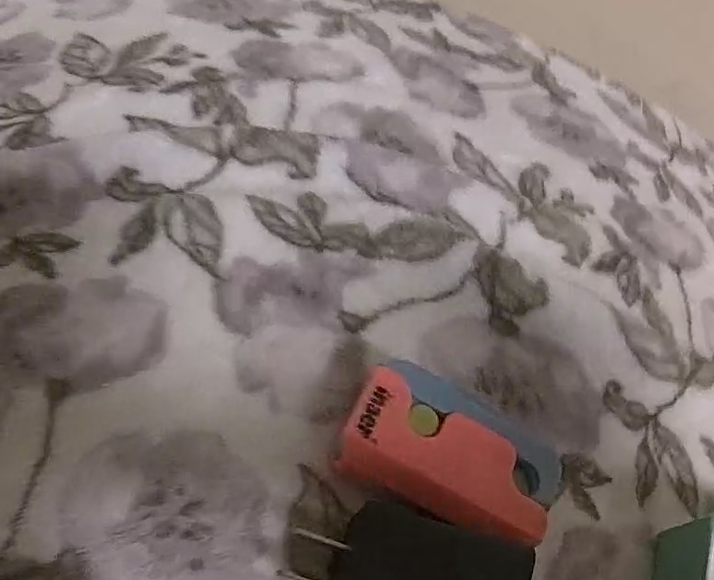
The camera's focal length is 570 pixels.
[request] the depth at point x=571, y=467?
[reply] 19.1 cm
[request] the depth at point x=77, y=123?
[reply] 23.1 cm
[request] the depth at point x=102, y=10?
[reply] 29.1 cm
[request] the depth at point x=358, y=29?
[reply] 32.2 cm
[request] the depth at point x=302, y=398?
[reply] 18.0 cm
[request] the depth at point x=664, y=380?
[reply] 22.6 cm
